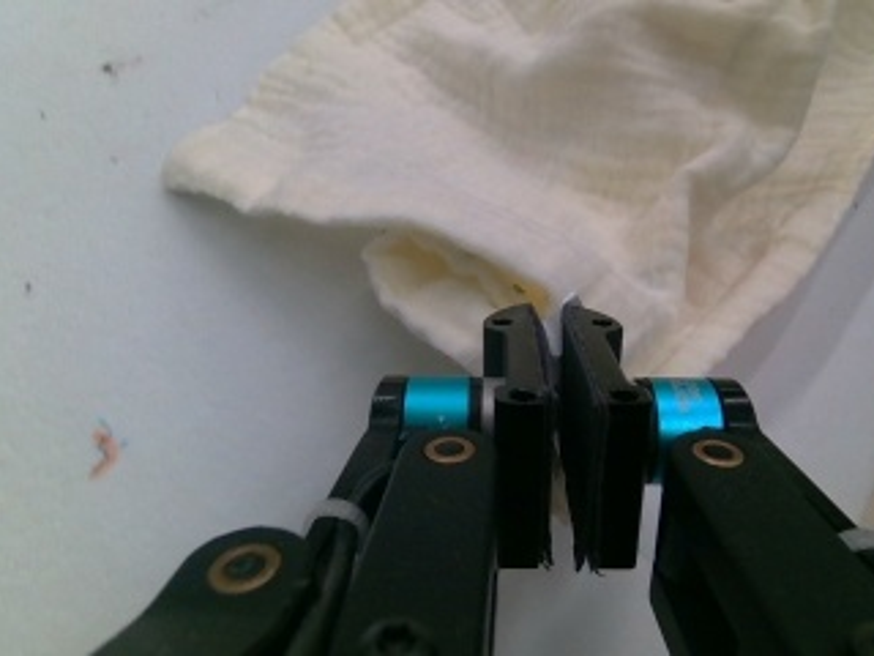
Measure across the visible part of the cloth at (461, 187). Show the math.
Actual size ≈ 20.5 cm
Endpoints: (170, 187), (856, 187)
Size in pixels = 856 - 170 = 686 px
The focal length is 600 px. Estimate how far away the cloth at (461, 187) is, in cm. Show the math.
Depth = focal length × actual size / size in pixels = 600 × 20.5 / 686 = 17.9 cm
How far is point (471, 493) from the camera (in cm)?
6.3
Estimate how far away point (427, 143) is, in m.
0.177
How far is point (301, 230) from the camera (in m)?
0.172
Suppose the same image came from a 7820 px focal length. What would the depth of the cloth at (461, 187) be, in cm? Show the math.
Depth = focal length × actual size / size in pixels = 7820 × 20.5 / 686 = 233.7 cm
